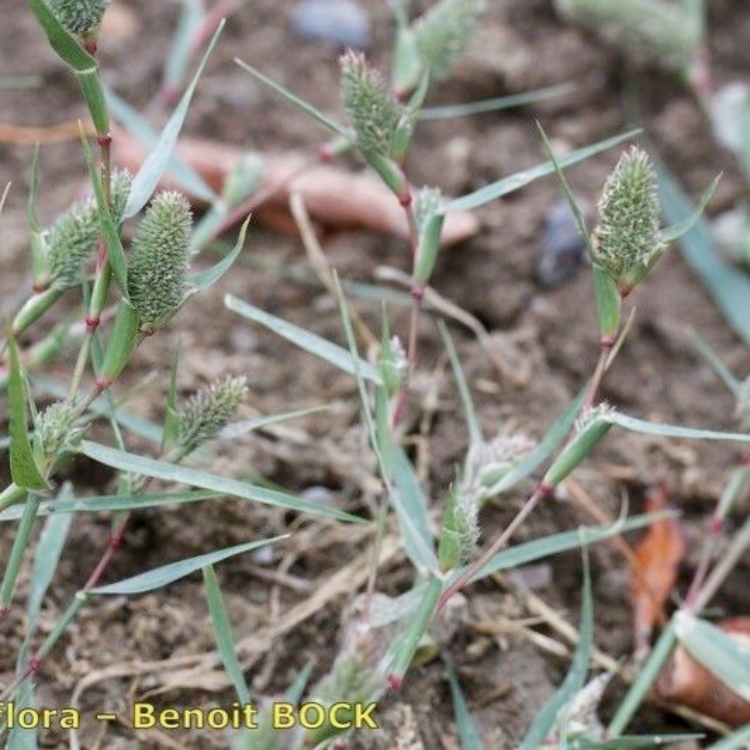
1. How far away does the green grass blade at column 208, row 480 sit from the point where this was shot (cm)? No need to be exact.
20cm.
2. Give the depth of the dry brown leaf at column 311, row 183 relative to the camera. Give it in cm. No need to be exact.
30cm.
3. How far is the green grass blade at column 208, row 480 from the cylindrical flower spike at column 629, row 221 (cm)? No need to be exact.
5cm.
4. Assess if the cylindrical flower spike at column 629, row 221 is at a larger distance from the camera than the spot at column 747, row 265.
No.
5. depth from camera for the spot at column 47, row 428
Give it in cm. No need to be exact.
20cm.
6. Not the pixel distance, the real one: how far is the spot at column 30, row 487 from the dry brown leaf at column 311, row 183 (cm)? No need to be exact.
11cm.
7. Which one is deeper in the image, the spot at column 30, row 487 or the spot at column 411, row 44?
The spot at column 411, row 44.
